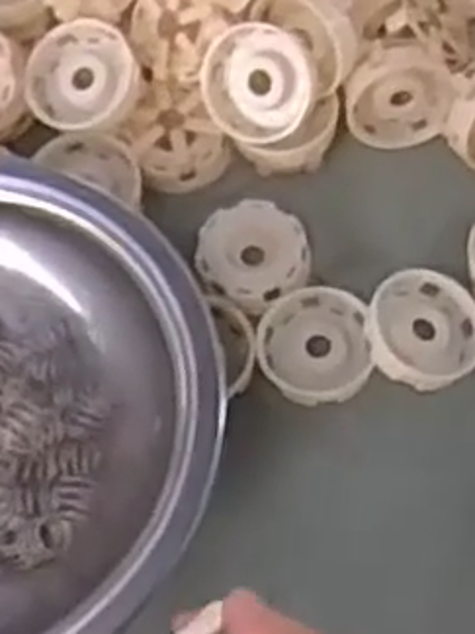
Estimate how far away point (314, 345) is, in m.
0.684
